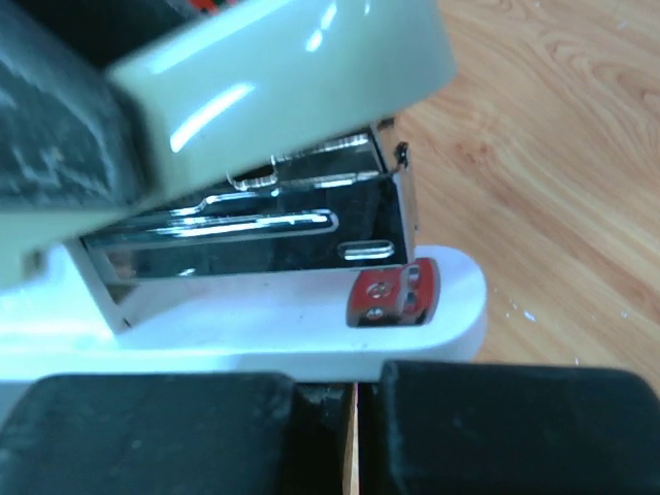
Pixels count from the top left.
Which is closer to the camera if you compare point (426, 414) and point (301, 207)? Point (426, 414)
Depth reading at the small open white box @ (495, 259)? I don't see any small open white box in this image.
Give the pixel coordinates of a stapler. (234, 341)
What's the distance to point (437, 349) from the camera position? 66 mm
